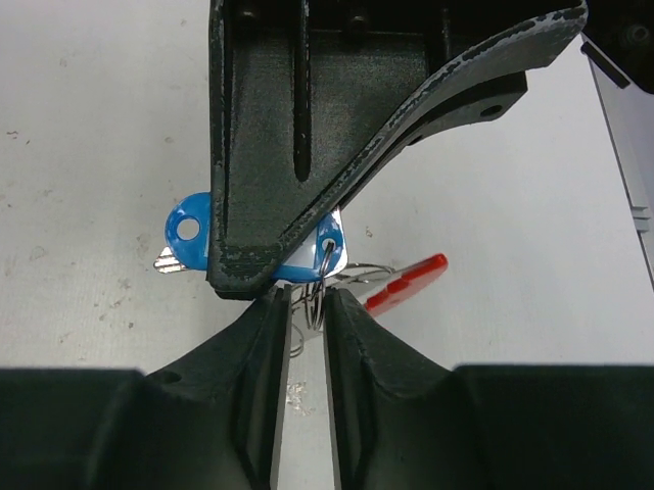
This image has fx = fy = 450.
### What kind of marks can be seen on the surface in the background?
It has scattered small smudges and scuffs.

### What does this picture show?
It shows a close view of a black gripper at a metal ring with a blue tag and a red-ended item, above a light surface.

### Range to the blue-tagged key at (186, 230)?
~11.8 cm

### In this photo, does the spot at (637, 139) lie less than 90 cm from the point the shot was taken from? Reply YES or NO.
YES

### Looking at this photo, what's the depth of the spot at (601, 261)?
~43.5 cm

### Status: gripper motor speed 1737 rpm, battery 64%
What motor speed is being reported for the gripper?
1737 rpm

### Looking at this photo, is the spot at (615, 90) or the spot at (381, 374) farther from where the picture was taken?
the spot at (615, 90)

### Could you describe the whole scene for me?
A black gripper reaches over a pale surface, with its dark parts filling the top and bottom of the view. Between them are a blue tag, a metal ring and the tip of what looks like a key, with a red-ended item hanging nearby. The surface below has a few scuffs and smudges.

